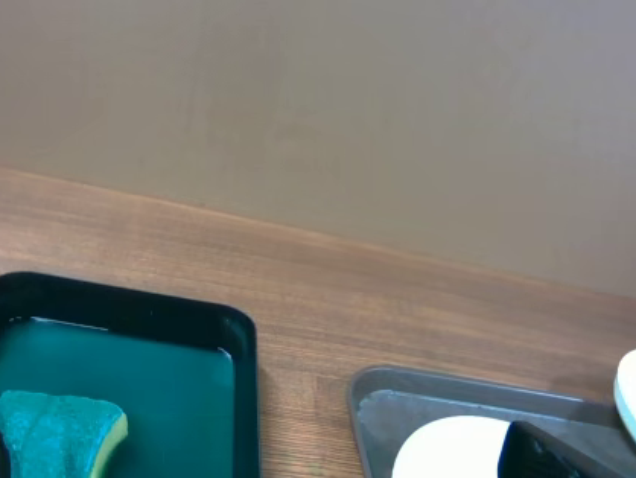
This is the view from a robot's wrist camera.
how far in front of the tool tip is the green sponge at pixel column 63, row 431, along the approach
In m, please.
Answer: 0.118 m
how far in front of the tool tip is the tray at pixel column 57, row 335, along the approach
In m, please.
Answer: 0.225 m
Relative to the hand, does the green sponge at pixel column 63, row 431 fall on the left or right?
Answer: Left
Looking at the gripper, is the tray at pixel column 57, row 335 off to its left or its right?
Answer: Left
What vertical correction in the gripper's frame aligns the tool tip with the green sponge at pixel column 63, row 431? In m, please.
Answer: 0.108 m down
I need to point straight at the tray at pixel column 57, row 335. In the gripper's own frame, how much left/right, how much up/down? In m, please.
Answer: 0.140 m left, then 0.121 m down
